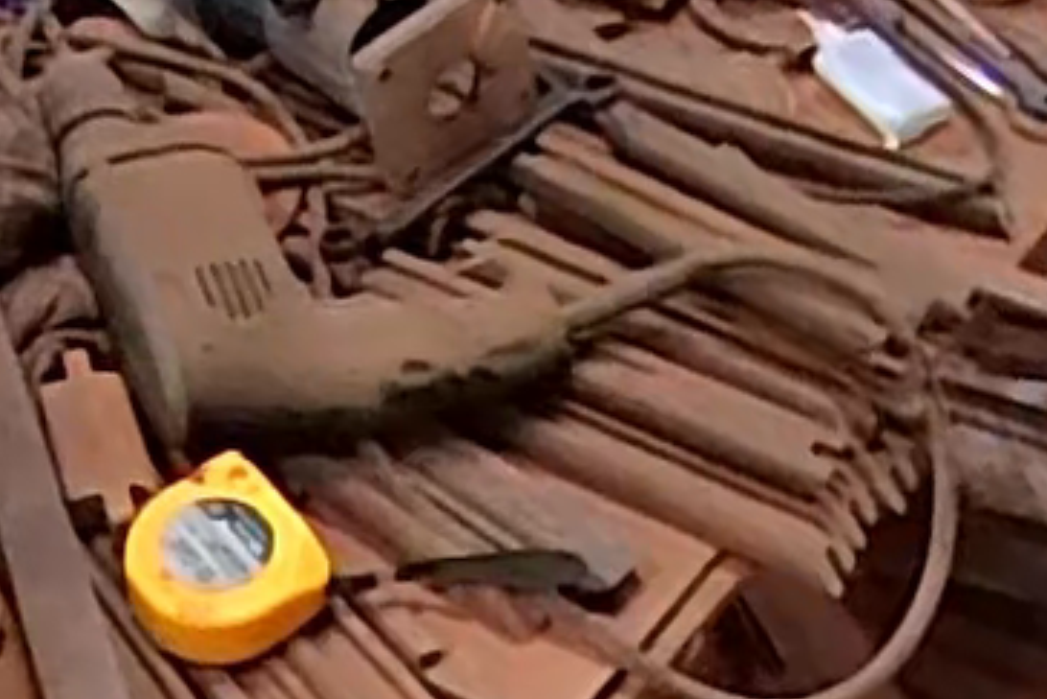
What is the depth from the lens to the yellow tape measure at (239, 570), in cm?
64.1
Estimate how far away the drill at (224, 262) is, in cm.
76.0
